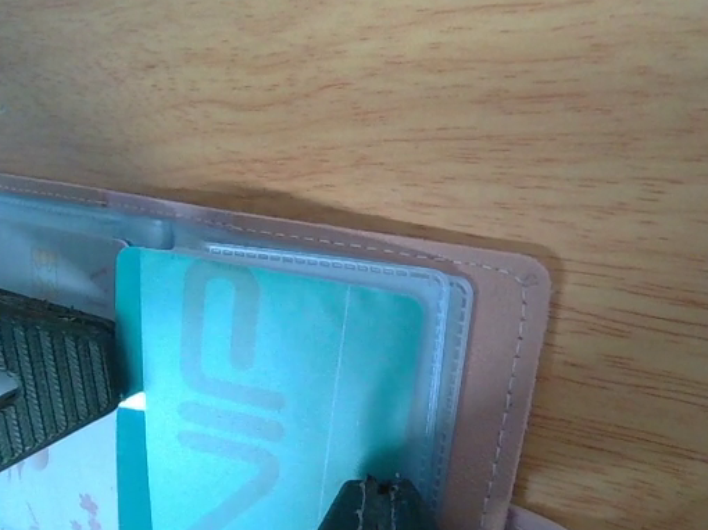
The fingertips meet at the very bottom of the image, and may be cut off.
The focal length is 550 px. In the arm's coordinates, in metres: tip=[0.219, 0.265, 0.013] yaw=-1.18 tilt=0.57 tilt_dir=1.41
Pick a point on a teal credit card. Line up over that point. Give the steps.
Teal credit card: pixel (272, 379)
Spot straight below the gripper: (397, 492)
Error right in the picture: about -0.018 m
Error up in the picture: about 0.022 m
Picture right, in the arm's axes = (cos(yaw), sin(yaw)) = (cos(-1.18), sin(-1.18)) = (0.381, -0.925)
Picture up, in the arm's axes = (-sin(yaw), cos(yaw)) = (0.925, 0.381)
Move = error right * picture right + error up * picture up = -0.018 * (0.381, -0.925) + 0.022 * (0.925, 0.381) = (0.013, 0.025) m
New position = tip + move = (0.219, 0.265) + (0.013, 0.025) = (0.232, 0.290) m
Distance to move = sqrt(0.013^2 + 0.025^2) = 0.028 m
Lined up already (within 0.02 m)? 0.028 >= 0.02, so no
